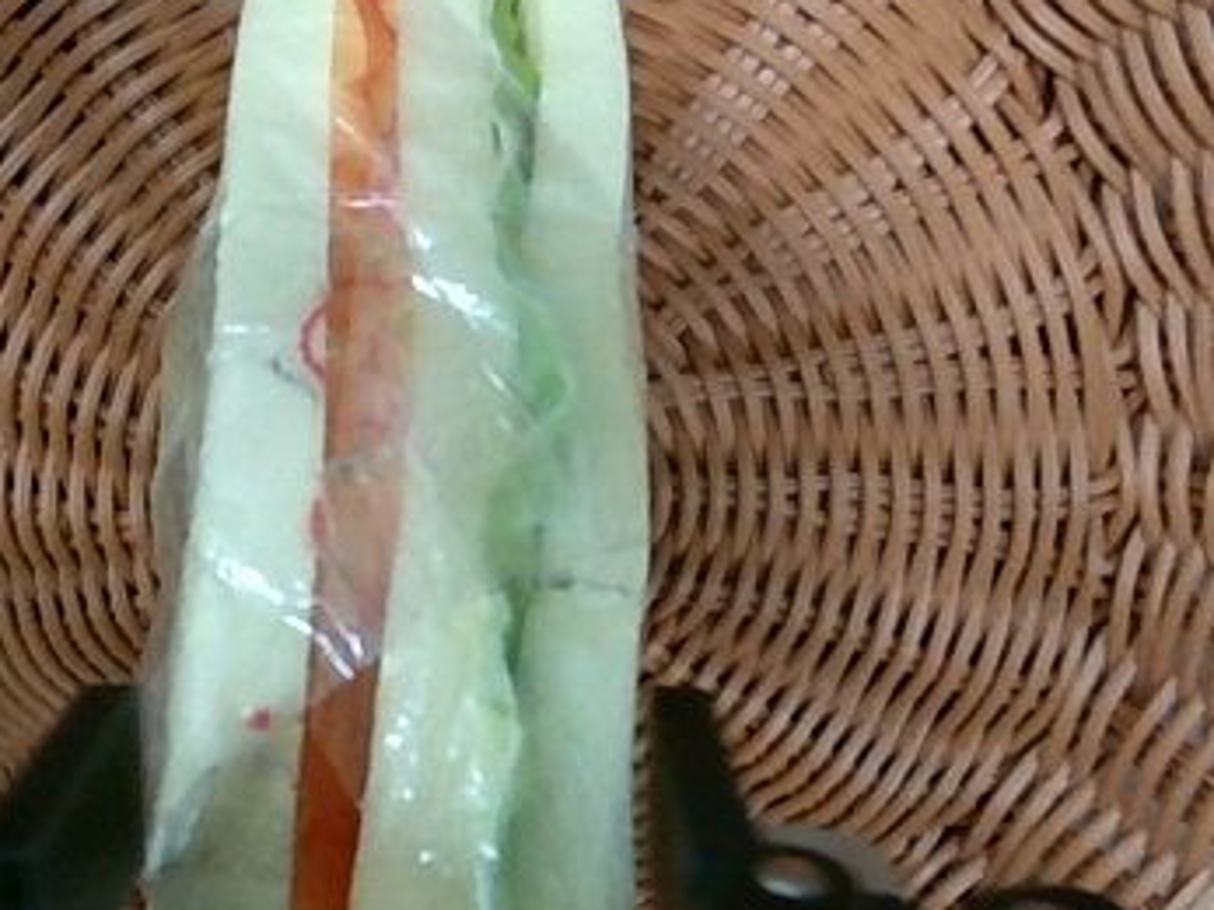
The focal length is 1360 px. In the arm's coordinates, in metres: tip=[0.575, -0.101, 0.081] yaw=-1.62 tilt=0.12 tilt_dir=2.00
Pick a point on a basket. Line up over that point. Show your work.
Basket: pixel (1054, 330)
Where the gripper would land: (402, 743)
Offset right in the picture ≈ 0.092 m
Offset up in the picture ≈ 0.037 m
Picture right, in the arm's axes = (cos(yaw), sin(yaw)) = (cos(-1.62), sin(-1.62)) = (-0.049, -0.999)
Picture up, in the arm's axes = (-sin(yaw), cos(yaw)) = (0.999, -0.049)
Move = offset right * picture right + offset up * picture up = 0.092 * (-0.049, -0.999) + 0.037 * (0.999, -0.049) = (0.032, -0.094) m
Target = tip + move = (0.575, -0.101) + (0.032, -0.094) = (0.607, -0.195) m
Length of the move = sqrt(0.032^2 + (-0.094)^2) = 0.099 m
Lined up before moving (within 0.02 m)? 0.099 >= 0.02, so no
